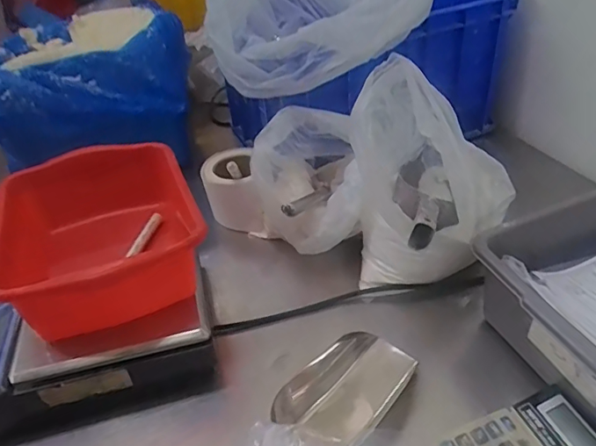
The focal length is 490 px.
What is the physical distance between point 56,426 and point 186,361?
16.0cm

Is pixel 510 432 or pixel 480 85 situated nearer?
pixel 510 432

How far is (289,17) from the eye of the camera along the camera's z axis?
0.928m

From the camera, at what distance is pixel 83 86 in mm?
876

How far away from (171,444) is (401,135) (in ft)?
1.497

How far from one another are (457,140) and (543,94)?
484 mm

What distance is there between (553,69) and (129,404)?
34.88 inches

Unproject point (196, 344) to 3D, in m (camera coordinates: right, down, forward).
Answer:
(-0.109, 0.131, 0.528)

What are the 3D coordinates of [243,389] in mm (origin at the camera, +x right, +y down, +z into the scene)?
(-63, 191, 565)

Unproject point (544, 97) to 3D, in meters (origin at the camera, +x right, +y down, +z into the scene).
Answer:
(0.467, -0.239, 0.931)

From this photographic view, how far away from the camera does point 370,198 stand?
642 millimetres

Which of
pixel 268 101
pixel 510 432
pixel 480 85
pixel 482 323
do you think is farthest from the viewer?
pixel 480 85

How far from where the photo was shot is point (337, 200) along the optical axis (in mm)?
666

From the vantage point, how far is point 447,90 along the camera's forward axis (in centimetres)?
86.4

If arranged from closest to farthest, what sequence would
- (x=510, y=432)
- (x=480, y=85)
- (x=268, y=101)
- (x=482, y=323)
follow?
(x=510, y=432) → (x=482, y=323) → (x=268, y=101) → (x=480, y=85)

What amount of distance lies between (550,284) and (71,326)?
20.55 inches

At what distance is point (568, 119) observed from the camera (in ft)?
3.097

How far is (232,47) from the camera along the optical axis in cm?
74.8

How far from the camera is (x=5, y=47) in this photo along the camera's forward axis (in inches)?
41.60

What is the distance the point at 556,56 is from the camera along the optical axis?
2.909 ft

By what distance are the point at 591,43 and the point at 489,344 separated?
58.7 cm

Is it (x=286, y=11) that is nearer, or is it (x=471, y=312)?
(x=471, y=312)

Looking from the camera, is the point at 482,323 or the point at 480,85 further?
the point at 480,85
